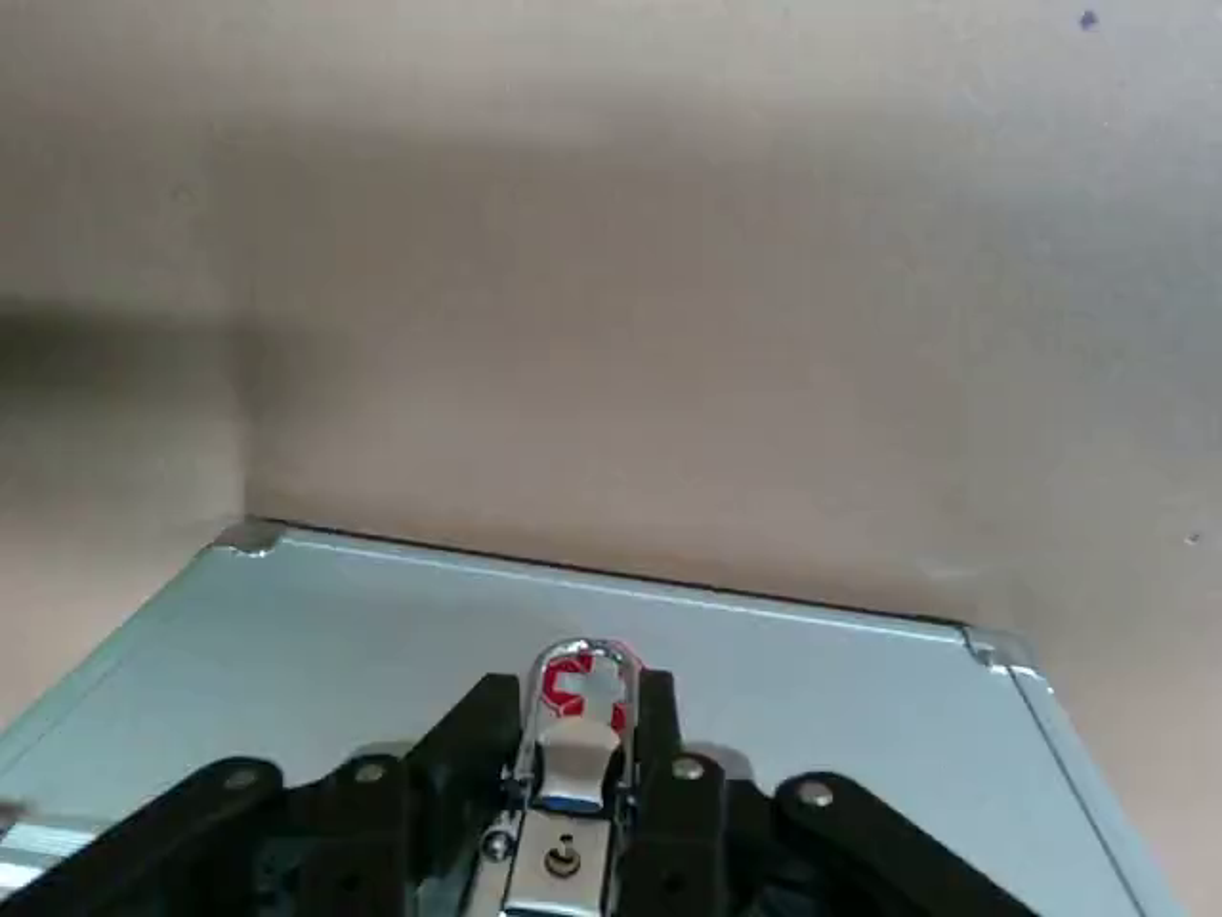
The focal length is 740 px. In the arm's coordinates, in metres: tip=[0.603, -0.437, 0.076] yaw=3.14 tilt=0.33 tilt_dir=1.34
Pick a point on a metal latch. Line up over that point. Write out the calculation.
Metal latch: pixel (568, 765)
Spot straight below the gripper: (575, 709)
Gap right in the picture ≈ 0.001 m
Gap up in the picture ≈ 0.002 m
Picture right, in the arm's axes = (cos(yaw), sin(yaw)) = (cos(3.14), sin(3.14)) = (-1.000, 0.002)
Picture up, in the arm's axes = (-sin(yaw), cos(yaw)) = (-0.002, -1.000)
Move = gap right × picture right + gap up × picture up = 0.001 × (-1.000, 0.002) + 0.002 × (-0.002, -1.000) = (-0.001, -0.002) m
New position = tip + move = (0.603, -0.437) + (-0.001, -0.002) = (0.602, -0.439) m
Length of the move = √((-0.001)² + (-0.002)²) = 0.002 m
Lined up before moving (within 0.02 m)? 0.002 < 0.02, so yes
